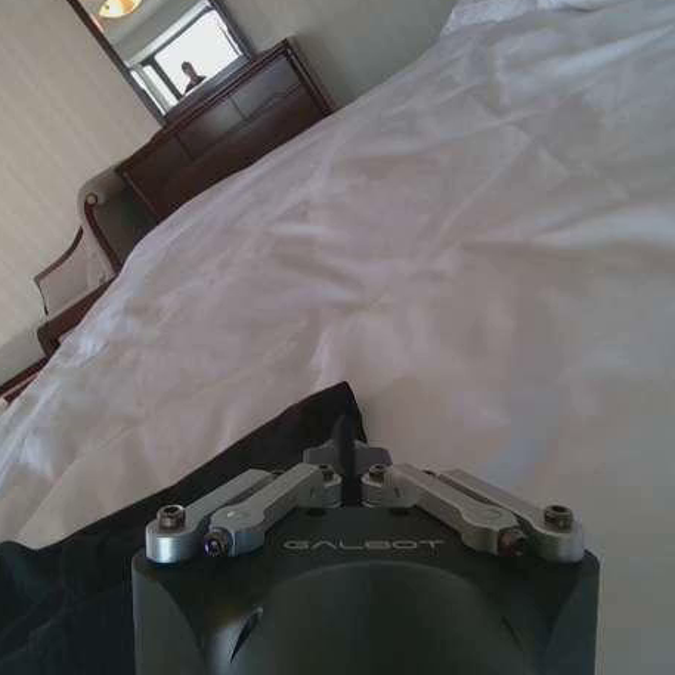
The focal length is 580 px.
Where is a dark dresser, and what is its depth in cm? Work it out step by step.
Pixel: (268, 99)
Endpoints: (132, 187), (309, 74)
Apparent span = √((309 − 132)² + (187 − 74)²) = 210 px
True span ≈ 114.5 cm
Depth = focal length × true span ÷ apparent span = 580 × 114.5 ÷ 210 = 316.2 cm
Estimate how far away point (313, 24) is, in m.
3.231
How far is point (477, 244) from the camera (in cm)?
39.7
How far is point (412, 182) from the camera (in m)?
0.642
